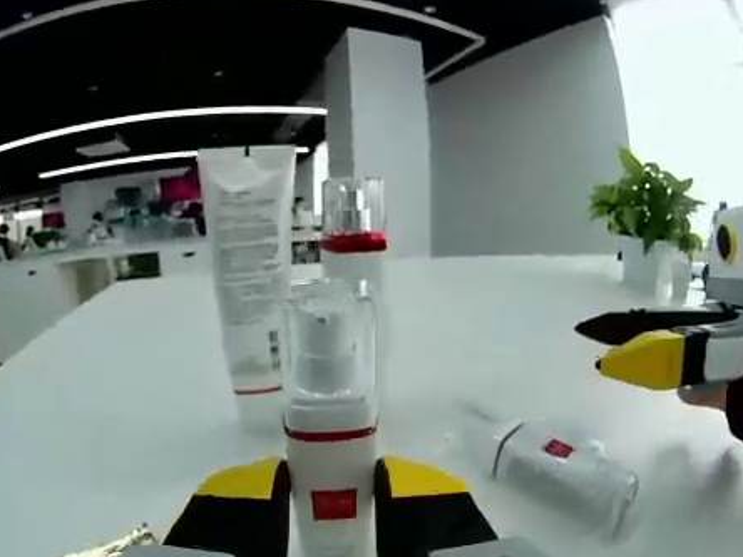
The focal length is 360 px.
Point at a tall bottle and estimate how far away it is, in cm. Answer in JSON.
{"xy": [328, 365], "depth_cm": 8.8}
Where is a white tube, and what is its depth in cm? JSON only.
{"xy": [246, 189], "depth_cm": 20.1}
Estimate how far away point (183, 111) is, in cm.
387.0
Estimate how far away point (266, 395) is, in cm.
22.4
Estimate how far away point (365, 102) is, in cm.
274.1
